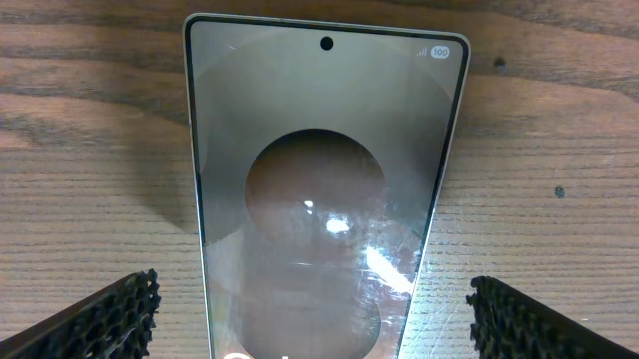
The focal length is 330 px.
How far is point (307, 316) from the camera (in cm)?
12.7
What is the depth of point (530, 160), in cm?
11.1
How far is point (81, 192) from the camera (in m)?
0.112
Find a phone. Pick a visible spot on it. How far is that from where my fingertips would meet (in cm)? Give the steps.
Where the fingertips would meet: at (319, 294), depth ≈ 9.5 cm
Phone: at (324, 99), depth ≈ 9.9 cm
Ahead = object depth − fingertip depth = 9.9 − 9.5 = 0.4 cm
Right of the fingertips ≈ 0.2 cm
Down from the fingertips ≈ -5.8 cm
Straight-line distance = √(ahead² + right² + down²) = √(0.4² + 0.2² + (-5.8)²) = 5.8 cm
